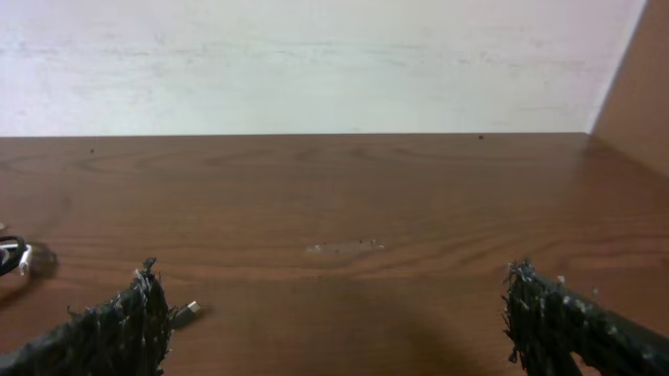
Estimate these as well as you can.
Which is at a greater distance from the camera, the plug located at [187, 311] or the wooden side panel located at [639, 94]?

The wooden side panel

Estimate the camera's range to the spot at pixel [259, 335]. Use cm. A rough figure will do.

27 cm

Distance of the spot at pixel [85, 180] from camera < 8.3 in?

Nope

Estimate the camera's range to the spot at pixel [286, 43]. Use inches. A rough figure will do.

21 in

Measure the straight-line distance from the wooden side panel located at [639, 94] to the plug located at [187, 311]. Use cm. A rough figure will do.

71 cm

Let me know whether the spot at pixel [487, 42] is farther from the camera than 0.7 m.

Nope

